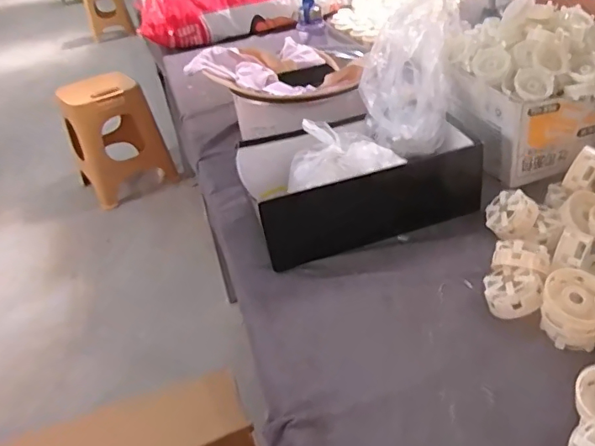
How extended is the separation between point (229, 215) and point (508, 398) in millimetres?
499

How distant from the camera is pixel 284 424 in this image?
0.539 meters

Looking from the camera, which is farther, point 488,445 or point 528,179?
point 528,179

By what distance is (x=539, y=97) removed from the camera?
0.694 meters

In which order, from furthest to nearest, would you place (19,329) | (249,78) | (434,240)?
(19,329)
(249,78)
(434,240)

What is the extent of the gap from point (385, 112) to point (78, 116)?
73.01 inches

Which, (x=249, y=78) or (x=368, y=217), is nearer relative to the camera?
(x=368, y=217)

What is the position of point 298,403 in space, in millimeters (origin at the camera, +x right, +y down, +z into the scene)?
(4, 185, 551)

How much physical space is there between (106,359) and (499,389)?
4.695 ft

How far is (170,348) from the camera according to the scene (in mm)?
1732

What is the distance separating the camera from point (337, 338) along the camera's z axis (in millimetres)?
612

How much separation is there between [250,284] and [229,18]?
121.6 cm

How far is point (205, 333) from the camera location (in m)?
1.751

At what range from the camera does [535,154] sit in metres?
0.762

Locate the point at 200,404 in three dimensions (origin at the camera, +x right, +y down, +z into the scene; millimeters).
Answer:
(-185, 352, 1068)

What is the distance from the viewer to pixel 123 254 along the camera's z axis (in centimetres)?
210.6

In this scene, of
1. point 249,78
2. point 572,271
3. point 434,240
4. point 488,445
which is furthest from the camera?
point 249,78

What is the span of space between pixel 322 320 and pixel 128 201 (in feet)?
6.657

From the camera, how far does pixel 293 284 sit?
69.2cm

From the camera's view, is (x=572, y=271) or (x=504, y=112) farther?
(x=504, y=112)

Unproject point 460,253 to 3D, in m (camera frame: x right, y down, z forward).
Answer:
(0.224, 0.041, 0.684)

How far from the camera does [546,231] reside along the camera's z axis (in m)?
0.659

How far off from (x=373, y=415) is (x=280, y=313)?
0.594ft
